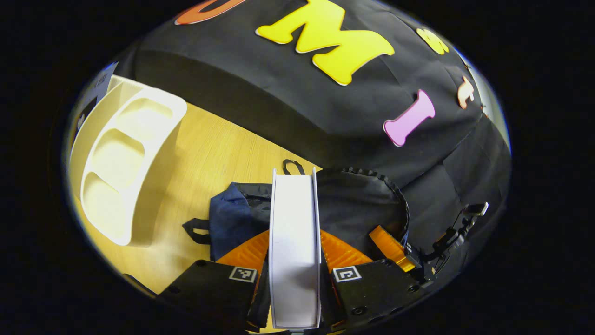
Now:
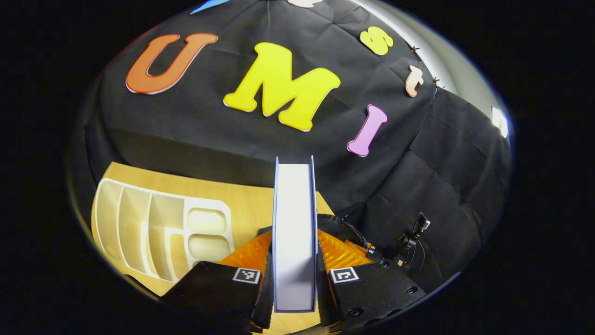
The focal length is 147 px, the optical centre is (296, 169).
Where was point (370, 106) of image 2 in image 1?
[421, 91]
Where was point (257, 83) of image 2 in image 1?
[299, 23]
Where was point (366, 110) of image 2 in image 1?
[415, 93]
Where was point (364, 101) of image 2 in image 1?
[415, 84]
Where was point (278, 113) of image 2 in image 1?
[313, 53]
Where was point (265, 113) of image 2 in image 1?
[298, 50]
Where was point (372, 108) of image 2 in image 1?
[422, 95]
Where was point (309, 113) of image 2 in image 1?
[351, 67]
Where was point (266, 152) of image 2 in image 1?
[283, 90]
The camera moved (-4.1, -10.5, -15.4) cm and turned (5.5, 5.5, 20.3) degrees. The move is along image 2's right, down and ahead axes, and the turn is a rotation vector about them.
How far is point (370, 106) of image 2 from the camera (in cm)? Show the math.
Same point in image 1: (421, 91)
Lens distortion: too large to triangulate
Depth by eye ≈ 53.7 cm
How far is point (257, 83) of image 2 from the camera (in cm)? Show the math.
Same point in image 1: (299, 23)
Lens distortion: too large to triangulate
Depth by eye ≈ 37.1 cm
